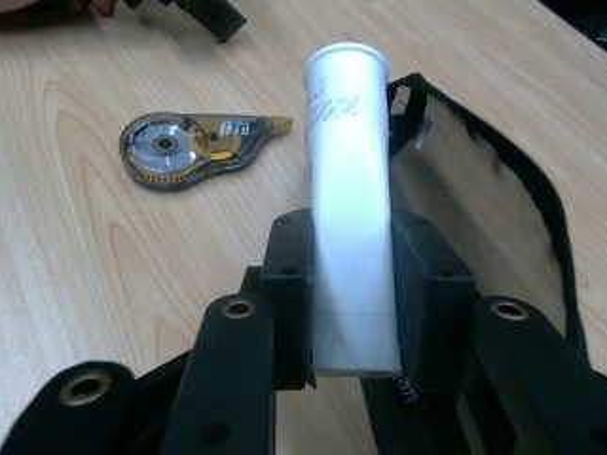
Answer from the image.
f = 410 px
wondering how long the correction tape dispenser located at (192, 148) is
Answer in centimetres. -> 7.4 centimetres
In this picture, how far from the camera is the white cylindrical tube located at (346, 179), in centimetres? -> 11.2 centimetres
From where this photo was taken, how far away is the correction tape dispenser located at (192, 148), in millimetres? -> 231 millimetres
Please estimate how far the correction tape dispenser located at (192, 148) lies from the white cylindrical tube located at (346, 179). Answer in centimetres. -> 14.5 centimetres
